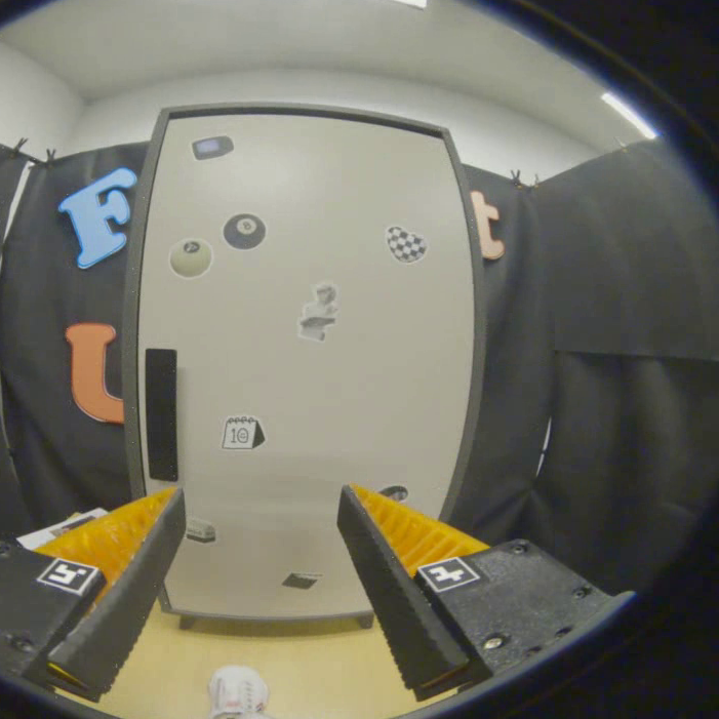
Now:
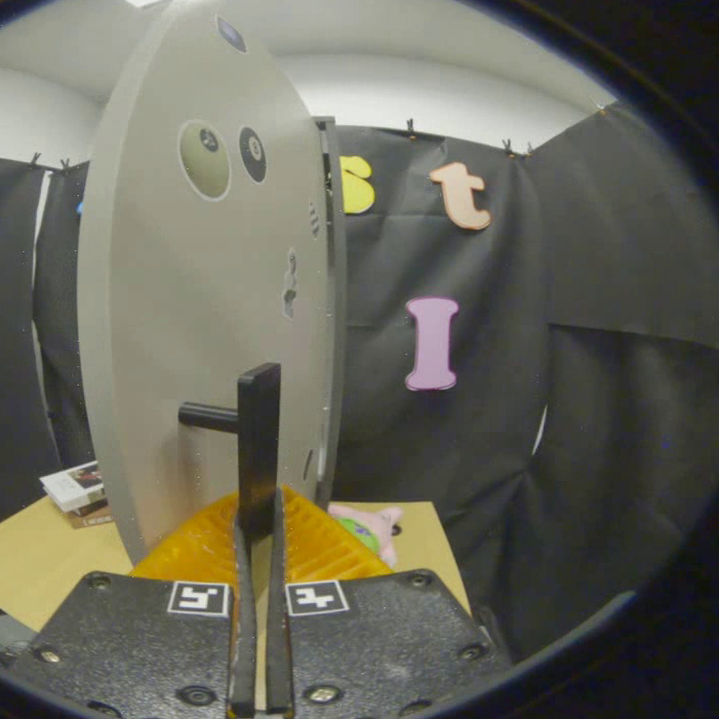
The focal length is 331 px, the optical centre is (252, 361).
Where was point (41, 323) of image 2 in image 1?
[3, 342]
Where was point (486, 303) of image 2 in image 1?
[502, 331]
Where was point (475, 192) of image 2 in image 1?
[491, 222]
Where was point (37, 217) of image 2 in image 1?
[9, 213]
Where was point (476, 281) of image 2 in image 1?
[494, 309]
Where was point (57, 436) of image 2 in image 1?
[22, 478]
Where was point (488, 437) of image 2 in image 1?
[500, 460]
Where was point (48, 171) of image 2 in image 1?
[29, 162]
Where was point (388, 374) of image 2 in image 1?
hidden
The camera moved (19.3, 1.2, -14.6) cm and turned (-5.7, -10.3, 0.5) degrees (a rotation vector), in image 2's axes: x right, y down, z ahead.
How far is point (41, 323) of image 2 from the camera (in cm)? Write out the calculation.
Same point in image 1: (3, 342)
Lens distortion: too large to triangulate
Estimated depth ≈ 107.7 cm
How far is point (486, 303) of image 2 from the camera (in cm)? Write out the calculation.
Same point in image 1: (502, 331)
Lens distortion: too large to triangulate
Estimated depth ≈ 76.4 cm
